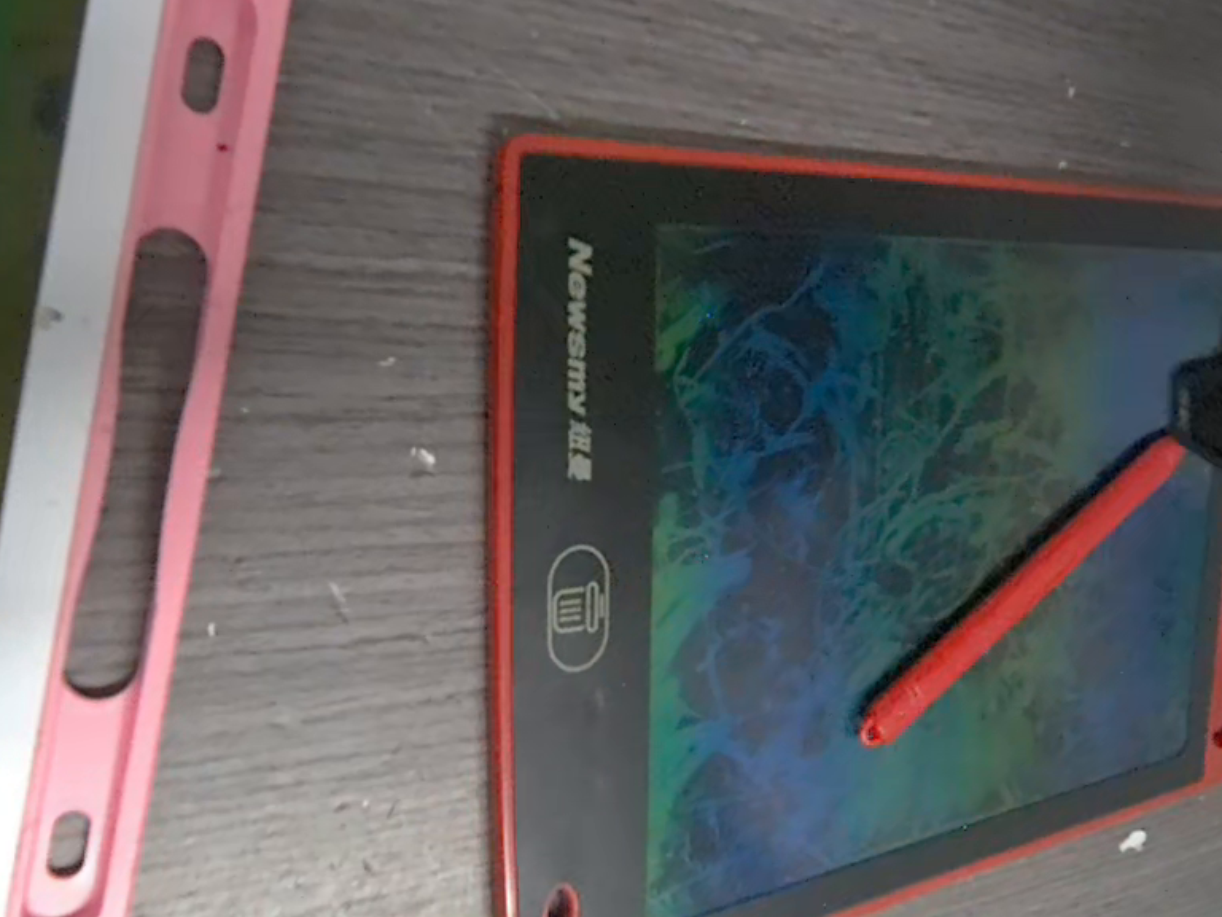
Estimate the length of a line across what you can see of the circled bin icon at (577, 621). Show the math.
Real size ≈ 2.0 cm
Edge pixels: (577, 548), (577, 671)
Size in the image = 671 - 548 = 123 px
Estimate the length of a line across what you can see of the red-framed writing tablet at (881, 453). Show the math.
Real size ≈ 14.2 cm
Edge pixels: (863, 911), (893, 165)
Size in the image = sqrt((893 - 863)^2 + (911 - 165)^2) = 747 px
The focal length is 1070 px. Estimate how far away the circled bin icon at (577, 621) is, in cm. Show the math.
Distance = focal length * real size / size in the image = 1070 * 2.0 / 123 = 17.4 cm
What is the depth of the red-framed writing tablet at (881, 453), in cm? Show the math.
Distance = focal length * real size / size in the image = 1070 * 14.2 / 747 = 20.3 cm
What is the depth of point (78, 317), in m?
0.14
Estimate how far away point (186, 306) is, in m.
0.15
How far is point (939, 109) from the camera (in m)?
0.21
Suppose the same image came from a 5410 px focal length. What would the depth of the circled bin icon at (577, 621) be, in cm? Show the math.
Distance = focal length * real size / size in the image = 5410 * 2.0 / 123 = 88.0 cm
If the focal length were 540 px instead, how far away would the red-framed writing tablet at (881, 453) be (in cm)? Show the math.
Distance = focal length * real size / size in the image = 540 * 14.2 / 747 = 10.3 cm
